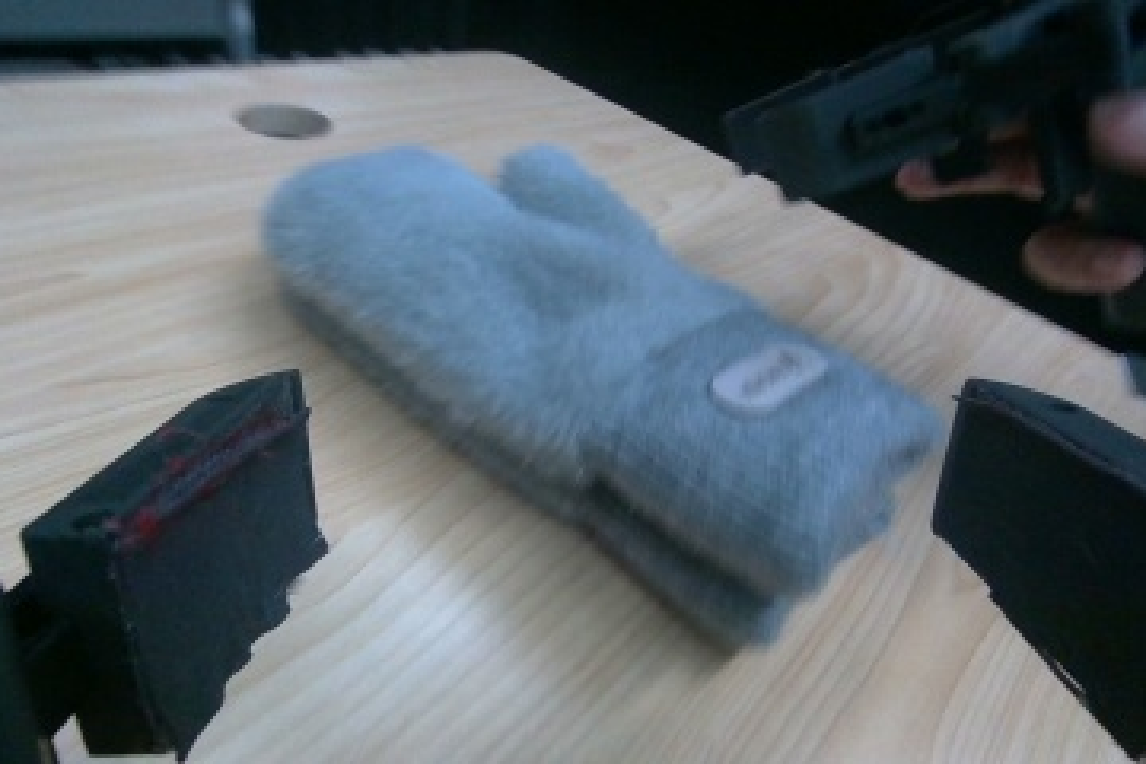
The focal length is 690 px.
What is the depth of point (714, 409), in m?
0.16
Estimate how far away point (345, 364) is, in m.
0.24
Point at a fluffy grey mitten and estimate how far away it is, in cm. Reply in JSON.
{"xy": [689, 428], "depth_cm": 16.1}
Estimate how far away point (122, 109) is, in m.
0.35
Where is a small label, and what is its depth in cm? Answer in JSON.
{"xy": [765, 377], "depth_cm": 16.8}
